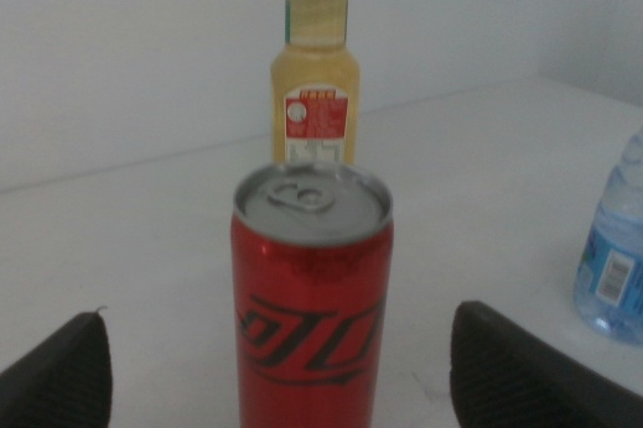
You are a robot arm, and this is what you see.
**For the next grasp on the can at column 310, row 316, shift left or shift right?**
right

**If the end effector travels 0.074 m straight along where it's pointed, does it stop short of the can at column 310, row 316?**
no

